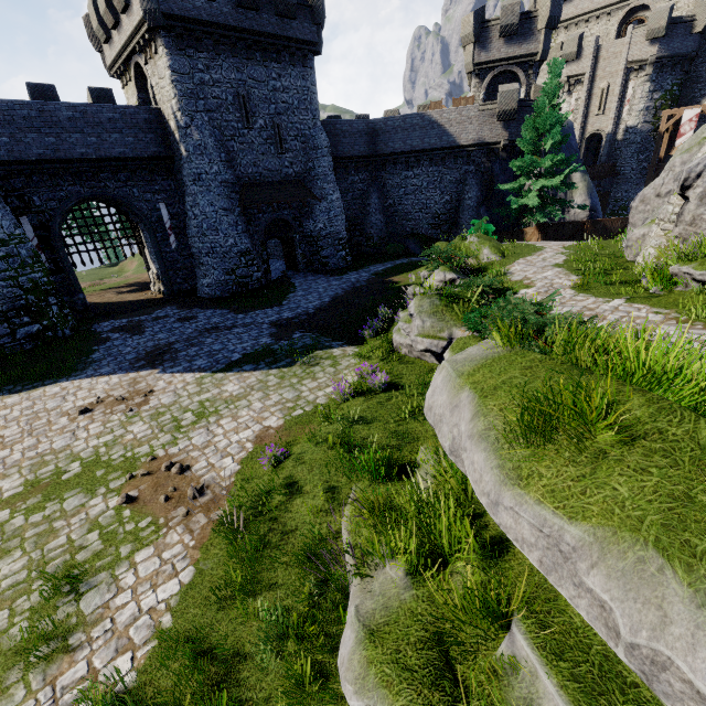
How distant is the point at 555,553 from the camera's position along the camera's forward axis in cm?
270

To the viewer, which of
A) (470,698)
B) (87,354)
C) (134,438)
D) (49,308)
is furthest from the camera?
(49,308)

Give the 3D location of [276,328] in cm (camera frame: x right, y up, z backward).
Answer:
(-365, 118, -1683)

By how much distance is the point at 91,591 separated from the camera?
584cm

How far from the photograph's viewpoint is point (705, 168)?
30.7 ft

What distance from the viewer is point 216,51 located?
64.8ft

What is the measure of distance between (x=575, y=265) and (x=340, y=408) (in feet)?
36.5

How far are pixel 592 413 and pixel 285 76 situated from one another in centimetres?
2762

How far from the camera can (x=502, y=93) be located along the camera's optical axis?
25.1 meters

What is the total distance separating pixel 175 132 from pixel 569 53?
39.3m

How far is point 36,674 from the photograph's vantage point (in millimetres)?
4871

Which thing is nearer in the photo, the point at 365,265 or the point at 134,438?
the point at 134,438

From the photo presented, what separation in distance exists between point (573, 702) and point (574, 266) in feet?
44.0

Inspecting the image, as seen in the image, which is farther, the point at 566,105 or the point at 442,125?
the point at 566,105

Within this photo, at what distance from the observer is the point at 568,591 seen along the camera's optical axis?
258cm

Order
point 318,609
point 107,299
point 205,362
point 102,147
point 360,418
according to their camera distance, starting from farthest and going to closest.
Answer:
point 107,299, point 102,147, point 205,362, point 360,418, point 318,609

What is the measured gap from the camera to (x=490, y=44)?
27766 millimetres

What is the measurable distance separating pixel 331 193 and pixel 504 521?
2720 centimetres

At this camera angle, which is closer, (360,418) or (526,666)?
(526,666)

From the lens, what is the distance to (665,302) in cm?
870

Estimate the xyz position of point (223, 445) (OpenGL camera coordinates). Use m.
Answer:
(-3.28, -2.33, -8.94)

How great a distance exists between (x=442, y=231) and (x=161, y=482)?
1176 inches

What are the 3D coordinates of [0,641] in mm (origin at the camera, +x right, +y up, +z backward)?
(-5273, -4316, -5281)
